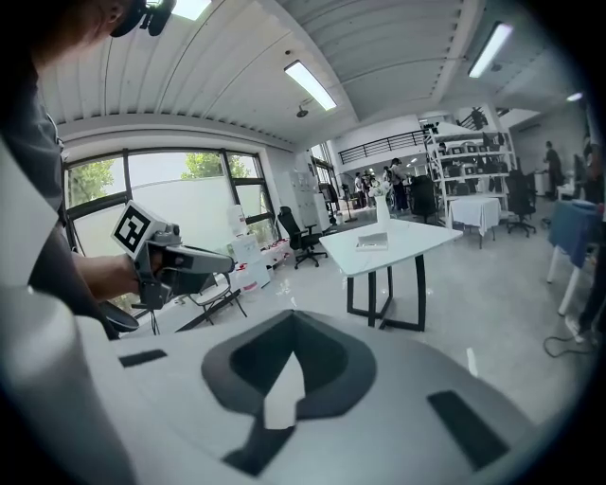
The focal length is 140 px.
**In terms of distance from the camera, does the surface at (274, 171) exceed the surface at (356, 283)? (yes/no)**
Yes

**does the surface at (360, 220) sit closer to the lens than the surface at (341, 235) does
(yes/no)**
No

**Which is further into the scene, the surface at (336, 234) or the surface at (281, 272)?**
The surface at (281, 272)

**What's the length of the vector from the surface at (274, 171) to the surface at (356, 283)?**
Around 2.91 m

**How far away from the viewer does the surface at (204, 153) sit?**
Around 2.12 m

**What is the Euclidean distance between the surface at (336, 234) and the surface at (281, 272)?**
Around 1.73 m

**How far off is the surface at (204, 153) from the surface at (341, 235)?**
Around 2.76 m

